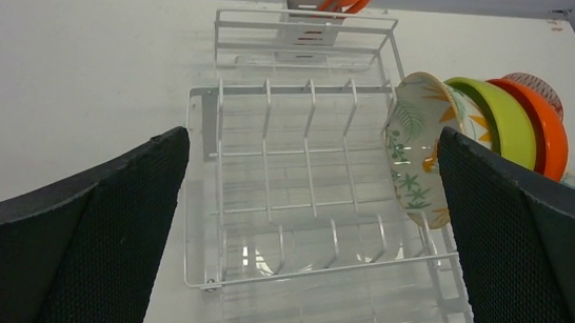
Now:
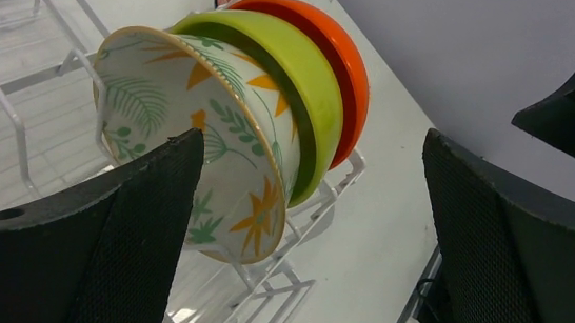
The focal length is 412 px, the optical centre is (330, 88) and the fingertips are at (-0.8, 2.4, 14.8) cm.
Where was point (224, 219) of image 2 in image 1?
[431, 204]
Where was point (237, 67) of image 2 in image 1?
[466, 107]
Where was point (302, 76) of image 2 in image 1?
[505, 126]
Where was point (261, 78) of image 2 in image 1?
[479, 118]
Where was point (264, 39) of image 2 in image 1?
[490, 99]
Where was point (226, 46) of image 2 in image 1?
[466, 96]
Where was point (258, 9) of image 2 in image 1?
[496, 84]
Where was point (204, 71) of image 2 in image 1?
[452, 111]
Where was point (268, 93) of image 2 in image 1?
[480, 127]
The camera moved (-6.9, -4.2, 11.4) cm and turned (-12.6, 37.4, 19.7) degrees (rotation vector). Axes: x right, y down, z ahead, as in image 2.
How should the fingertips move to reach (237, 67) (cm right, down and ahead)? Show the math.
Same point in image 1: (466, 107)
Lens distortion: small
With the camera's turn undone = (466, 107) rotated by (12.6, -37.4, -19.7) degrees = (173, 14)
Disparity in x = 173 - 237 = -64 px
Pixels from centre = 173 - 330 = -157 px
Depth = (focal length * move right - pixels from centre * move ahead) / disparity = (412 * (-6.9) - (-157) * 11.4) / (-64) = (-2842.8 - (-1789.8)) / (-64) = -1053 / (-64) = 16.5 cm
Right of the camera = (x - centre x) * depth / focal length = (237 - 330) * 16.5 / 412 = -3.7 cm
Down from the camera = (y - centre y) * depth / focal length = (67 - 88) * 16.5 / 412 = -0.8 cm
From the fingertips = (right, down, depth) - fingertips = (-3.7, -0.8, 16.5) - (-0.8, 2.4, 14.8) = (-2.9, -3.2, 1.7) cm
Between the fingers? no
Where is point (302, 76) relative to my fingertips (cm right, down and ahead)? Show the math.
Same point in image 1: (505, 126)
Lens distortion: small
With the camera's turn undone = (505, 126) rotated by (12.6, -37.4, -19.7) degrees = (215, 21)
Disparity in x = 215 - 302 = -87 px
Pixels from centre = 215 - 330 = -115 px
Depth = (focal length * move right - pixels from centre * move ahead) / disparity = (412 * (-6.9) - (-115) * 11.4) / (-87) = (-2842.8 - (-1311)) / (-87) = -1531.8 / (-87) = 17.6 cm
Right of the camera = (x - centre x) * depth / focal length = (302 - 330) * 17.6 / 412 = -1.2 cm
Down from the camera = (y - centre y) * depth / focal length = (76 - 88) * 17.6 / 412 = -0.5 cm
From the fingertips = (right, down, depth) - fingertips = (-1.2, -0.5, 17.6) - (-0.8, 2.4, 14.8) = (-0.4, -2.9, 2.8) cm
Between the fingers? no
